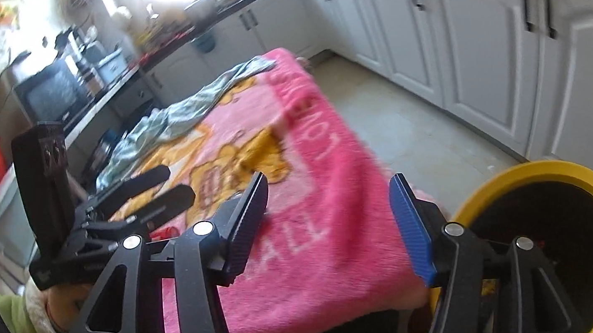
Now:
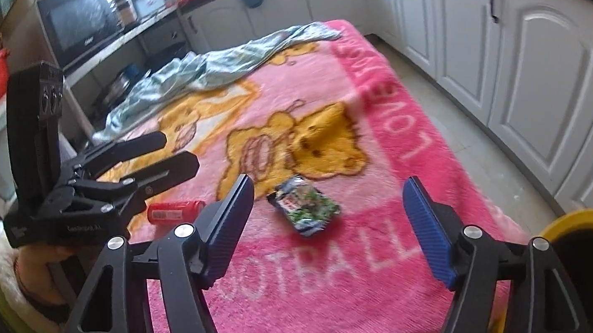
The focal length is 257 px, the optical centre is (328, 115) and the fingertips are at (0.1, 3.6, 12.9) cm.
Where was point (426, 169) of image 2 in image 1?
[334, 164]
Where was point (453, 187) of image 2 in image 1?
[355, 174]
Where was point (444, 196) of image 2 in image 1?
[346, 184]
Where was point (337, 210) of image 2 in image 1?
[267, 211]
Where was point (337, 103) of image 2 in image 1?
[267, 126]
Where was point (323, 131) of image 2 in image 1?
[256, 152]
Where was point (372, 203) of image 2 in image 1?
[292, 201]
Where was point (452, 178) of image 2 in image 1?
[355, 167]
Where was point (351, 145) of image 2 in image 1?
[277, 158]
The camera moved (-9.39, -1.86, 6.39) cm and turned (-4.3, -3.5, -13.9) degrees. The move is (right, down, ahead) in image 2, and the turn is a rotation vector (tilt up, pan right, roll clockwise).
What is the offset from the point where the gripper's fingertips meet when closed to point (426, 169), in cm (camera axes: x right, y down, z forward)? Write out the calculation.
In image 1: (334, 164)
Lens distortion: too large to triangulate
Depth by eye ~ 26.7 cm
Right of the camera ~ 11.0 cm
Down from the camera ~ 6.0 cm
From the fingertips = (right, down, depth) - fingertips = (11.0, 6.0, 26.7) - (0.1, 3.6, 12.9) = (10.9, 2.4, 13.8) cm
Would closing now pinch that exact spot? no
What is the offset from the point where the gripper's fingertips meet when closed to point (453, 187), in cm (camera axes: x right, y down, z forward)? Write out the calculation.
In image 1: (355, 174)
Lens distortion: too large to triangulate
Depth by eye ~ 23.4 cm
Right of the camera ~ 12.8 cm
Down from the camera ~ 7.4 cm
From the fingertips = (right, down, depth) - fingertips = (12.8, 7.4, 23.4) - (0.1, 3.6, 12.9) = (12.7, 3.8, 10.5) cm
Would closing now pinch that exact spot? no
